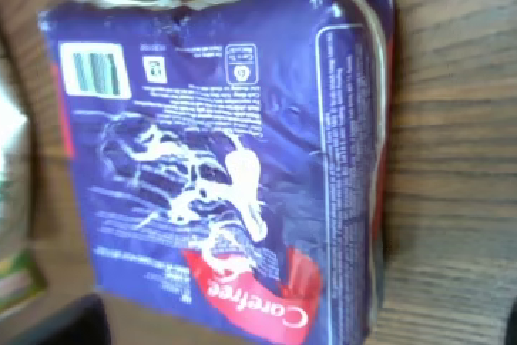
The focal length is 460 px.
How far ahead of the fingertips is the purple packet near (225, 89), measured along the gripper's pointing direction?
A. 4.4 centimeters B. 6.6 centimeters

B

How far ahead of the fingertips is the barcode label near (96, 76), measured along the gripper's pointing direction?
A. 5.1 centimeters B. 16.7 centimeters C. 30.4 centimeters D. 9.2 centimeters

D

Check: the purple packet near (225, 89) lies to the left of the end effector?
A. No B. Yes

B

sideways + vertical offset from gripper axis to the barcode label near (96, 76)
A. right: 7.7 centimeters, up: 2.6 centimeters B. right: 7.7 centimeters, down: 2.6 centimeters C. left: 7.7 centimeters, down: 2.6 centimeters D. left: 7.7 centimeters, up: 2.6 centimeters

D

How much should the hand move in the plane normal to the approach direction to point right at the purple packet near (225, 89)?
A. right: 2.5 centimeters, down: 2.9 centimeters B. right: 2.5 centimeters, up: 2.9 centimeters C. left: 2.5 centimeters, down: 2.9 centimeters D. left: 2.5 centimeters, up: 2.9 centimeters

D

